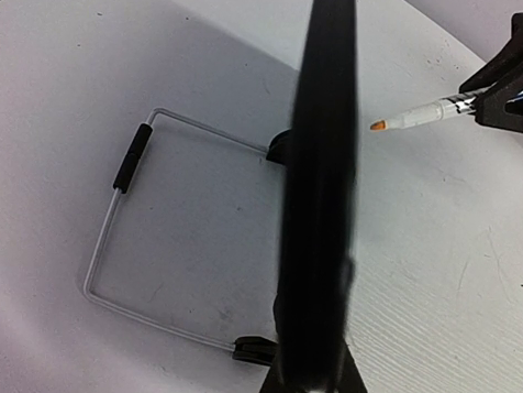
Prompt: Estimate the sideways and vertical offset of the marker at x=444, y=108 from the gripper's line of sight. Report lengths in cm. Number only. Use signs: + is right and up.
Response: (5.8, 3.5)

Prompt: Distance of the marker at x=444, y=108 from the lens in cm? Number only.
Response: 16.5

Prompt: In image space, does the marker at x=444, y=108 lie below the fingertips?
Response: no

